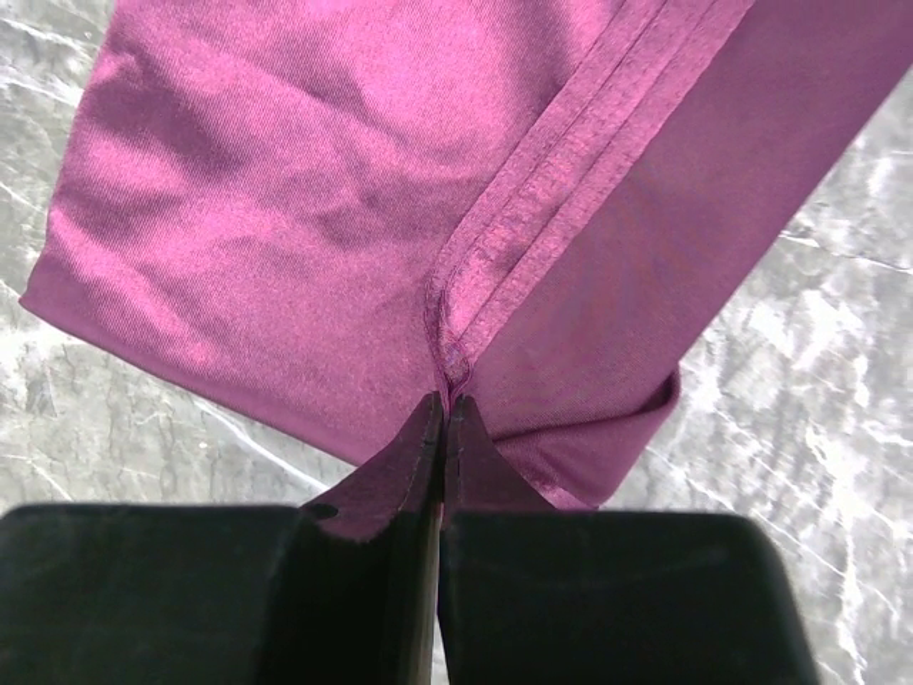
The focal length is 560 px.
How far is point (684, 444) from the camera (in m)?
0.186
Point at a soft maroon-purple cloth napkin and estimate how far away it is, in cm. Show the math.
Location: (331, 210)
Edge pixels: (43, 253), (762, 253)
Span in the image = 762 - 43 = 719 px
Physical span ≈ 19.8 cm
Distance from the camera = focal length × physical span / span in the image = 560 × 19.8 / 719 = 15.4 cm
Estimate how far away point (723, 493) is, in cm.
19.3
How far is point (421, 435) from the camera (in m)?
0.111
